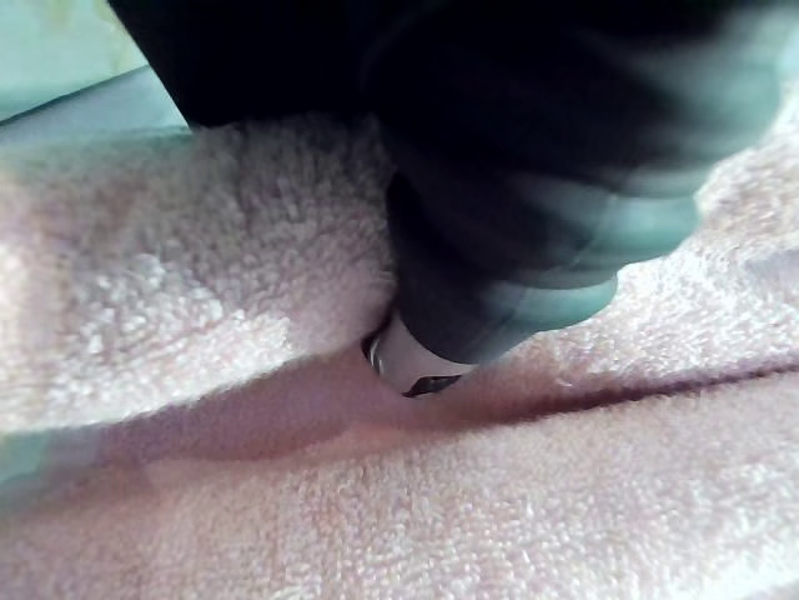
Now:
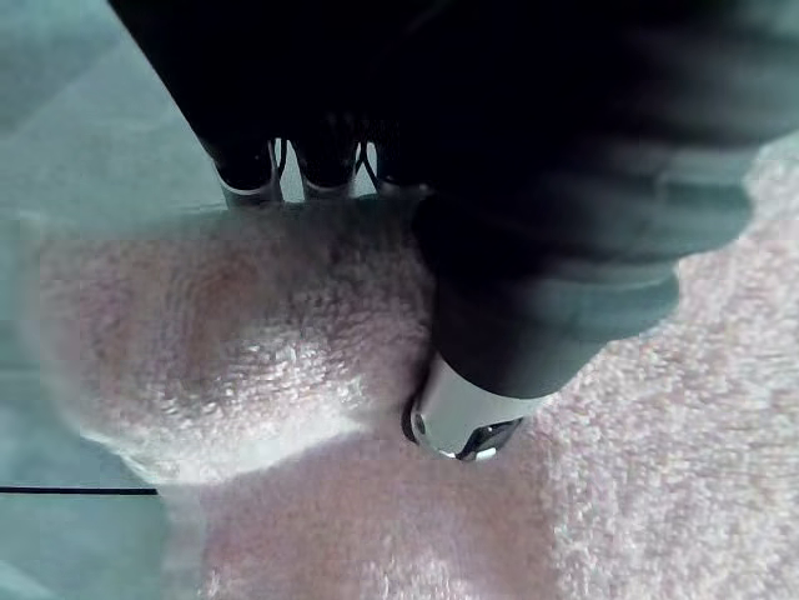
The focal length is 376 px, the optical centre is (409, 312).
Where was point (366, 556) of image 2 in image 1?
out of view
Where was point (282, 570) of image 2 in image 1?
out of view
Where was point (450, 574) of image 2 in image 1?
out of view
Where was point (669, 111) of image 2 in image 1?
on the gripper
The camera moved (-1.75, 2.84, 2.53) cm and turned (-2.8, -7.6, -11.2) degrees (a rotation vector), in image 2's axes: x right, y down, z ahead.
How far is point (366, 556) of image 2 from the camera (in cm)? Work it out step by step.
In image 1: out of view, so can't triangulate
Depth: about 12.6 cm
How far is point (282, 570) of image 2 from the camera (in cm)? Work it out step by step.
In image 1: out of view, so can't triangulate
Depth: about 12.8 cm
